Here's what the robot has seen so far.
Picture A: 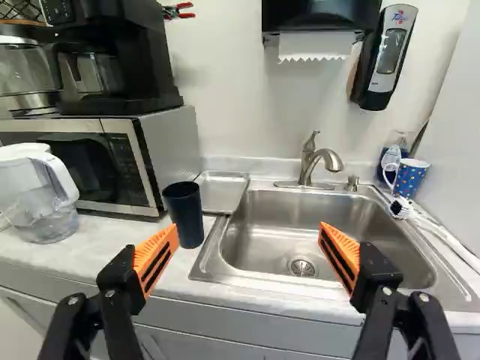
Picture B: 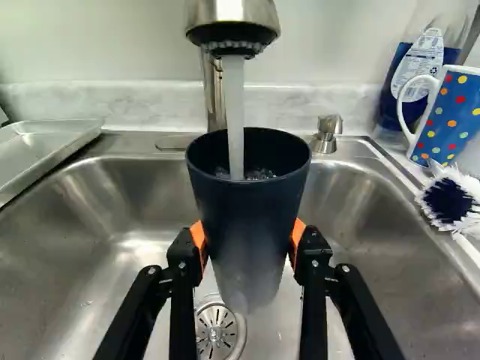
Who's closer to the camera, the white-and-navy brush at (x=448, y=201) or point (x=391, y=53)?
the white-and-navy brush at (x=448, y=201)
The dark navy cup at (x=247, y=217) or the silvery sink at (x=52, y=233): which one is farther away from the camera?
the silvery sink
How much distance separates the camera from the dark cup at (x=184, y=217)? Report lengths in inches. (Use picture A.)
17.2 inches
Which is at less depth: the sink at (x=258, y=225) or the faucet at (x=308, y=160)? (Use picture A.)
the faucet
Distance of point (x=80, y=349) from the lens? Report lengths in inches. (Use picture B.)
10.4 inches
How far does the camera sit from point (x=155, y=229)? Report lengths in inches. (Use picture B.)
15.7 inches
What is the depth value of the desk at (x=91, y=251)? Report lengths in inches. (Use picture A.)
18.8 inches
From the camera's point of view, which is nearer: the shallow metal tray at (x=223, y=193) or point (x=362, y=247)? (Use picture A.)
point (x=362, y=247)
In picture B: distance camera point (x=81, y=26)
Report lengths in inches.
12.2 inches
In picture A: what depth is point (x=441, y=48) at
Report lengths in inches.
22.1 inches
